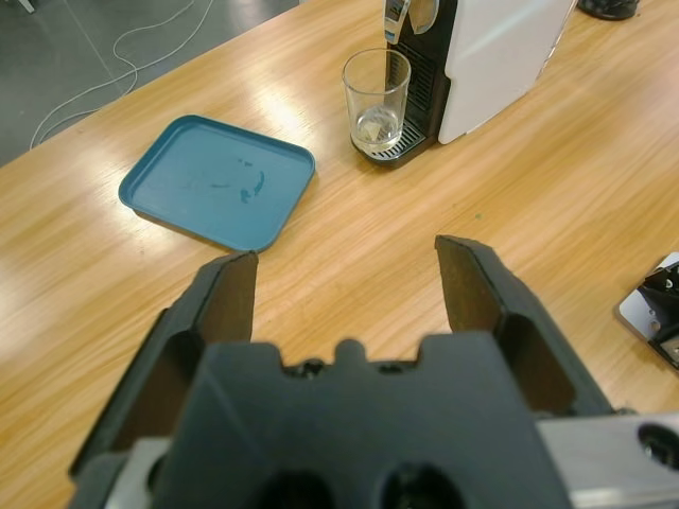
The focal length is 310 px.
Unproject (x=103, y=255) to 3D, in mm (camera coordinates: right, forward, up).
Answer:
(-310, 399, 25)

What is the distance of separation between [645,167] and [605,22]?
0.308 m

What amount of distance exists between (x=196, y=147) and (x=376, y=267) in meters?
0.318

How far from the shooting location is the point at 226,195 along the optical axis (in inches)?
16.48

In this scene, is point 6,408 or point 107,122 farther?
point 107,122

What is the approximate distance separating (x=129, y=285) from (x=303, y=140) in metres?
0.295

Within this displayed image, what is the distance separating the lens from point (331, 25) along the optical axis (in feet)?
1.776

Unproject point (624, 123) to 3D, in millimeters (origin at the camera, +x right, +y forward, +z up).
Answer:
(378, 419, 206)

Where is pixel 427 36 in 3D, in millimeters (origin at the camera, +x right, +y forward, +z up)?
(78, 306, 233)

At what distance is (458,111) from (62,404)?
0.557 metres

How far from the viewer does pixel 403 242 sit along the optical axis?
0.377m

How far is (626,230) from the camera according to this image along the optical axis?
360 millimetres

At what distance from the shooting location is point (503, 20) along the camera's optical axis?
30.2cm

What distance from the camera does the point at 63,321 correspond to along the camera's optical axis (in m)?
0.368

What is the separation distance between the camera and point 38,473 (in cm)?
30.7

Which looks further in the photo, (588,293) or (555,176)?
(555,176)

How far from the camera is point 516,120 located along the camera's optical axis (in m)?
0.434

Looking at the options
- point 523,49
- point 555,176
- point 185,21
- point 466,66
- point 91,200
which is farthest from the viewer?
point 185,21

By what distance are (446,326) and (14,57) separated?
10.229ft

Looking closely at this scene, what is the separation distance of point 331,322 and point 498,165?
295mm

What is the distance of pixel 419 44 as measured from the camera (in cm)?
31.9

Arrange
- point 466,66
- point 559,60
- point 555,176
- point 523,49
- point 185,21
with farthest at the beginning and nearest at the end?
point 185,21, point 559,60, point 555,176, point 523,49, point 466,66

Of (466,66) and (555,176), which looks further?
(555,176)
